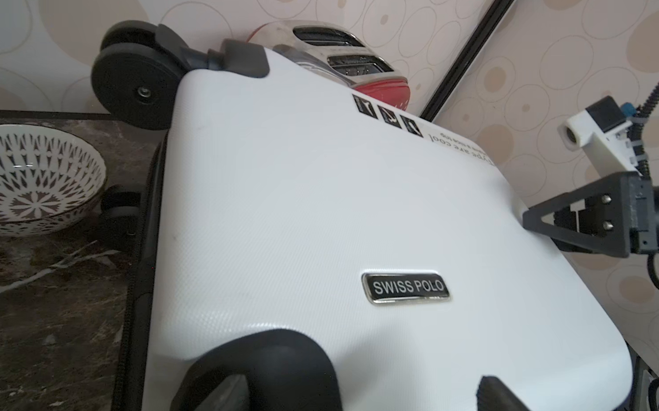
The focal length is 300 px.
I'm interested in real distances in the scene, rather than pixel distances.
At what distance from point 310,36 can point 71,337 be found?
1.298 ft

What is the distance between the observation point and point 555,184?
0.681 m

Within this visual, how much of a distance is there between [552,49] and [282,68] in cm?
72.5

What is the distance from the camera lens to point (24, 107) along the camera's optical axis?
0.427 meters

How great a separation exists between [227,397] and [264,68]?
0.201m

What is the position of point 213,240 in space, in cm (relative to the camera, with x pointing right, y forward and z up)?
(-4.4, 12.2, -1.3)

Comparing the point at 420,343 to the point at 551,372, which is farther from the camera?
the point at 551,372

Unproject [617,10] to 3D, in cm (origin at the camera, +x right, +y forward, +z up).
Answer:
(58.4, 55.9, 37.0)

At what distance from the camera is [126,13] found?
415 millimetres

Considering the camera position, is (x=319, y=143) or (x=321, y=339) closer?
(x=321, y=339)

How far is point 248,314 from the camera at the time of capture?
10.6 centimetres

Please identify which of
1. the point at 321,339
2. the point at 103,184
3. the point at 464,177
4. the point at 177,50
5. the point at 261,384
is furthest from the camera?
the point at 103,184

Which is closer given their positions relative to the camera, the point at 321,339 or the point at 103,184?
the point at 321,339

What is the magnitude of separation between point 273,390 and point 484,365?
4.21 inches

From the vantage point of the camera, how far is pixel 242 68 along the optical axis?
215 mm

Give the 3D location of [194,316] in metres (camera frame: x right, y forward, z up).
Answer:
(-0.043, 0.100, -0.034)

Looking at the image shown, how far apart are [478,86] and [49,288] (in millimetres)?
909

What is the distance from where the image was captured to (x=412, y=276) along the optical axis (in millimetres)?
154

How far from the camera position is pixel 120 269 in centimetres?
32.5

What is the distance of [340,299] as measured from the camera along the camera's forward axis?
126 mm

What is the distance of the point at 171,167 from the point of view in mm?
151

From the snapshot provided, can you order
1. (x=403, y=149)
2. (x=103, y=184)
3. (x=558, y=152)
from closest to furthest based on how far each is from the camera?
(x=403, y=149) → (x=103, y=184) → (x=558, y=152)

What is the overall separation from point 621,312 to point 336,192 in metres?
0.836
